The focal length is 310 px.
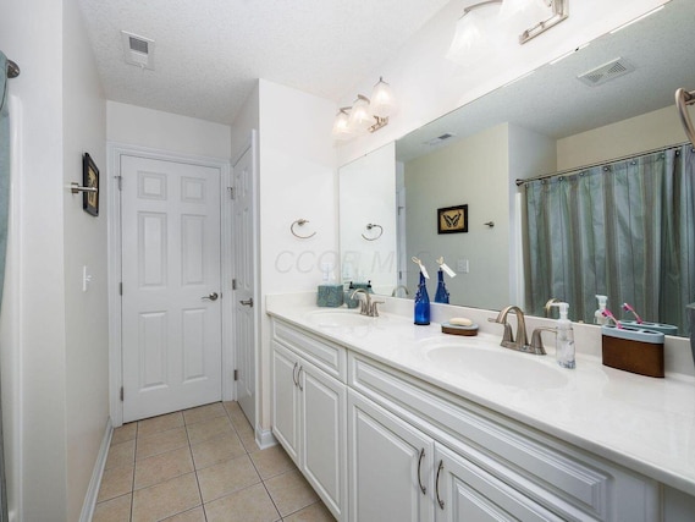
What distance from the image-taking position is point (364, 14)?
1527 millimetres

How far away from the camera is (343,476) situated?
4.10 ft

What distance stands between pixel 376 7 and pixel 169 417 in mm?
3059

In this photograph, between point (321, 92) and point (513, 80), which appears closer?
point (513, 80)

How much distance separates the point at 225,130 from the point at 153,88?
639 mm

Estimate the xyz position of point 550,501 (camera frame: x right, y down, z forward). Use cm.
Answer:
(41, 49, 62)

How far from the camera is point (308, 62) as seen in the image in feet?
6.20

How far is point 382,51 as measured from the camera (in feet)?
5.88

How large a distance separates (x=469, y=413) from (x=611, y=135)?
98 cm

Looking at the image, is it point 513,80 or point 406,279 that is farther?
point 406,279

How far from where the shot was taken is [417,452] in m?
0.91

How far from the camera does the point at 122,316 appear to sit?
236 cm

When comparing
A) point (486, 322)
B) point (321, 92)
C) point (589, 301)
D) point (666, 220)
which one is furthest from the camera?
point (321, 92)

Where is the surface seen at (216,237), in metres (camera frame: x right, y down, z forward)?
(-1.13, -0.20, 2.68)

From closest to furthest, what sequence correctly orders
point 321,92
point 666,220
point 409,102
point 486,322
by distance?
point 666,220, point 486,322, point 409,102, point 321,92

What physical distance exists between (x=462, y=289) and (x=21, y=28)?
199cm

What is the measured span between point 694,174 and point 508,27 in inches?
32.3

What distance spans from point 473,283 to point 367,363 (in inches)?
24.9

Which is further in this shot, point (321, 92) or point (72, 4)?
point (321, 92)

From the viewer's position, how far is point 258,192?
203 centimetres

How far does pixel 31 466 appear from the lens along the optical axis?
1.13 meters

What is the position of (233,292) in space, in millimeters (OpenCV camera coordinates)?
(-992, 280, 2704)

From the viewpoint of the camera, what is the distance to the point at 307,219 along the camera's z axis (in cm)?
219
